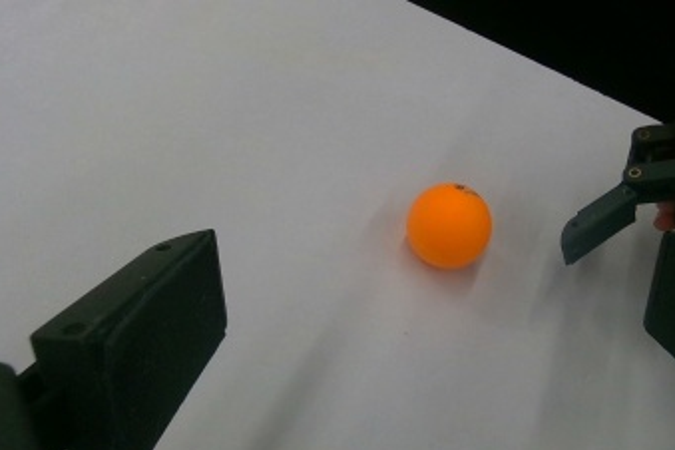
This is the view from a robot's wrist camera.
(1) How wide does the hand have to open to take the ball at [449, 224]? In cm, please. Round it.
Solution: 4
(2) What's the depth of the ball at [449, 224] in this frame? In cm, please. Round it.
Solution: 19
